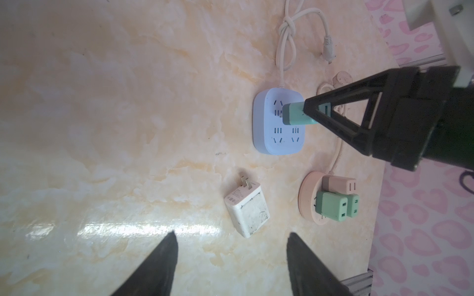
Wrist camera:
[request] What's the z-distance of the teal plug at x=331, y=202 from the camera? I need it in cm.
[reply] ~29.9 centimeters.
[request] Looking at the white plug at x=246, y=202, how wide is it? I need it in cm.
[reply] ~5.6 centimeters.
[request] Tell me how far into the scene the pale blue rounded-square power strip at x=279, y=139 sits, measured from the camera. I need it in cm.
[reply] ~25.9 centimeters.
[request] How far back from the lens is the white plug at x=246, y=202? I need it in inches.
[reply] ~9.1 inches.
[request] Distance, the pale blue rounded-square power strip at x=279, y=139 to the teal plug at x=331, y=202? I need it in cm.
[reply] ~15.6 centimeters.
